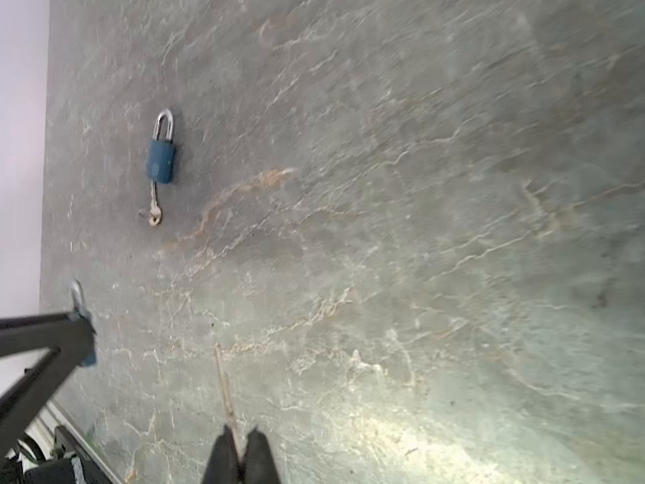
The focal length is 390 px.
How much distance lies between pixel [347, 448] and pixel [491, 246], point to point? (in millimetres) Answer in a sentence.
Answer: In the real scene, pixel [347, 448] and pixel [491, 246] are separated by 128 mm, point to point.
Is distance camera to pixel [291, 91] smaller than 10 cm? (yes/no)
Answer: No
